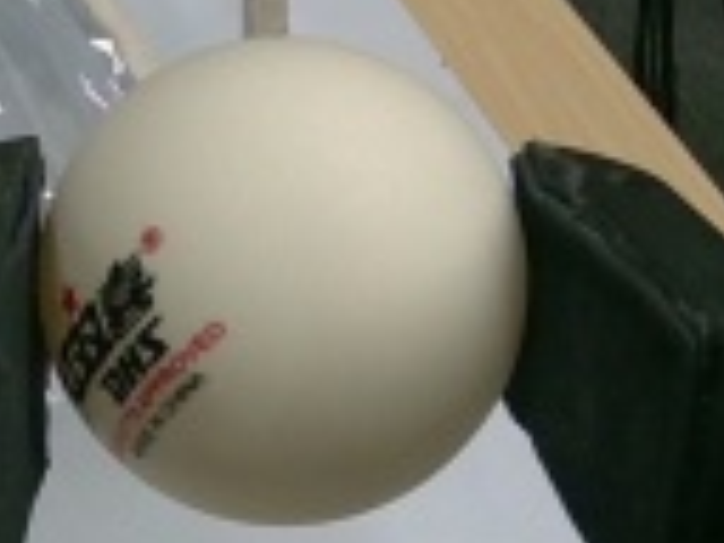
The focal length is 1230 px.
1. How far does the camera sit from the white ping-pong ball at (285, 274) (metres)? A rough figure will do.
It's 0.08 m away.
2. Depth comparison between point (415, 500) and point (206, 370): which is farther?
It would be point (415, 500).
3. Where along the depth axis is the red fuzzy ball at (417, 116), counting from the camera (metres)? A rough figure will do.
I can't see the red fuzzy ball here.
